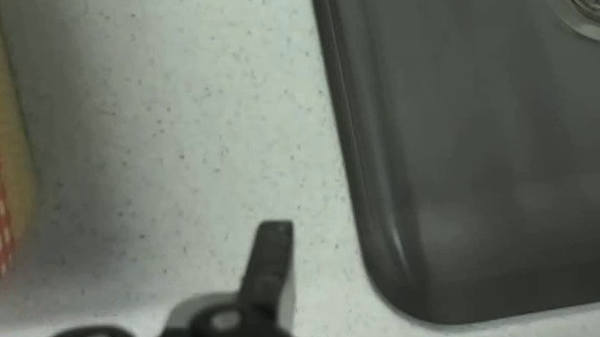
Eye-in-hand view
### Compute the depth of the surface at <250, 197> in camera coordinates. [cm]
About 34.8 centimetres from the camera.

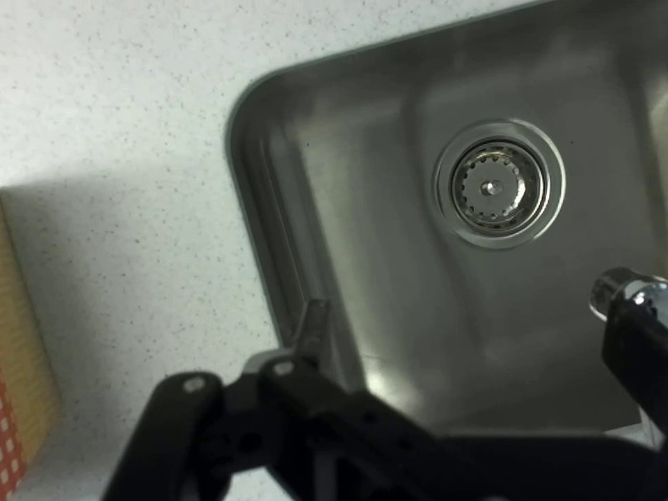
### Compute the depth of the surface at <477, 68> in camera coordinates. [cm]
About 42.4 centimetres from the camera.

